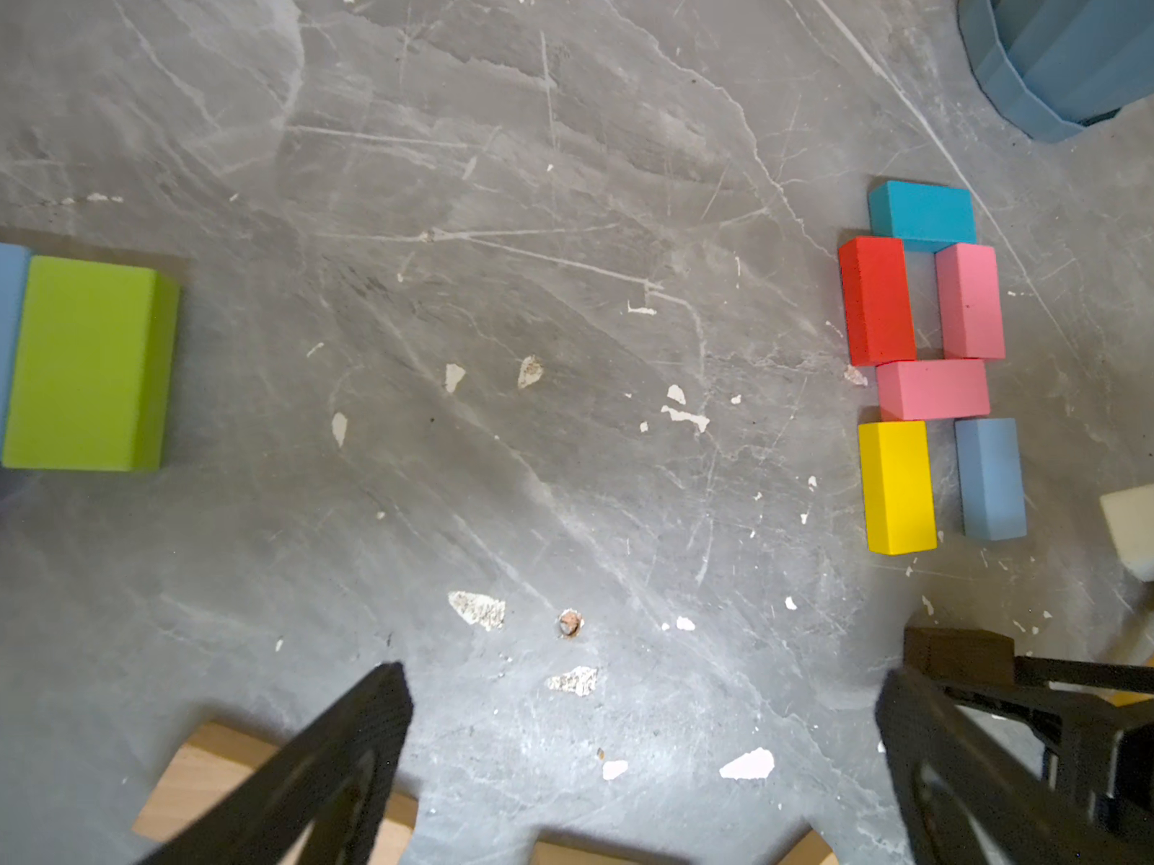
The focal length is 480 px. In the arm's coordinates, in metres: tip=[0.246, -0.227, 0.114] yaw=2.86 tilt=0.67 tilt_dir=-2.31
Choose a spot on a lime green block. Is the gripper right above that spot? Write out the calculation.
Lime green block: at (84, 362)
Going straight down, the gripper lands at: (548, 583)
Gap right in the image ≈ -0.143 m
Gap up in the image ≈ 0.073 m
Image right, in the arm's axes = (cos(yaw), sin(yaw)) = (cos(2.86), sin(2.86)) = (-0.961, 0.278)
Image up, in the arm's axes = (-sin(yaw), cos(yaw)) = (-0.278, -0.961)
Move = gap right × image right + gap up × image up = -0.143 × (-0.961, 0.278) + 0.073 × (-0.278, -0.961) = (0.117, -0.110) m
Goal = tip + move = (0.246, -0.227) + (0.117, -0.110) = (0.363, -0.337) m
Length of the move = √(0.117² + (-0.110)²) = 0.161 m
Lined up (within 0.02 m)? 0.161 ≥ 0.02, so no
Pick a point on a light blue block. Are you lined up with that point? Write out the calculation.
Light blue block: at (992, 480)
Going straight down, the gripper lands at: (548, 583)
Gap right in the image ≈ 0.234 m
Gap up in the image ≈ 0.037 m
Image right, in the arm's axes = (cos(yaw), sin(yaw)) = (cos(2.86), sin(2.86)) = (-0.961, 0.278)
Image up, in the arm's axes = (-sin(yaw), cos(yaw)) = (-0.278, -0.961)
Move = gap right × image right + gap up × image up = 0.234 × (-0.961, 0.278) + 0.037 × (-0.278, -0.961) = (-0.235, 0.029) m
Goal = tip + move = (0.246, -0.227) + (-0.235, 0.029) = (0.011, -0.198) m
Length of the move = √((-0.235)² + 0.029²) = 0.237 m
Lined up (within 0.02 m)? 0.237 ≥ 0.02, so no
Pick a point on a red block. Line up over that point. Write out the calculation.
Red block: at (874, 299)
Going straight down, the gripper lands at: (548, 583)
Gap right in the image ≈ 0.161 m
Gap up in the image ≈ 0.124 m
Image right, in the arm's axes = (cos(yaw), sin(yaw)) = (cos(2.86), sin(2.86)) = (-0.961, 0.278)
Image up, in the arm's axes = (-sin(yaw), cos(yaw)) = (-0.278, -0.961)
Move = gap right × image right + gap up × image up = 0.161 × (-0.961, 0.278) + 0.124 × (-0.278, -0.961) = (-0.189, -0.074) m
Goal = tip + move = (0.246, -0.227) + (-0.189, -0.074) = (0.057, -0.301) m
Length of the move = √((-0.189)² + (-0.074)²) = 0.203 m
Lined up before moving (within 0.02 m)? 0.203 ≥ 0.02, so no
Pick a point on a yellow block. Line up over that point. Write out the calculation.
Yellow block: at (899, 487)
Going straight down, the gripper lands at: (548, 583)
Gap right in the image ≈ 0.170 m
Gap up in the image ≈ 0.035 m
Image right, in the arm's axes = (cos(yaw), sin(yaw)) = (cos(2.86), sin(2.86)) = (-0.961, 0.278)
Image up, in the arm's axes = (-sin(yaw), cos(yaw)) = (-0.278, -0.961)
Move = gap right × image right + gap up × image up = 0.170 × (-0.961, 0.278) + 0.035 × (-0.278, -0.961) = (-0.173, 0.014) m
Goal = tip + move = (0.246, -0.227) + (-0.173, 0.014) = (0.073, -0.213) m
Length of the move = √((-0.173)² + 0.014²) = 0.174 m
Lined up before moving (within 0.02 m)? 0.174 ≥ 0.02, so no
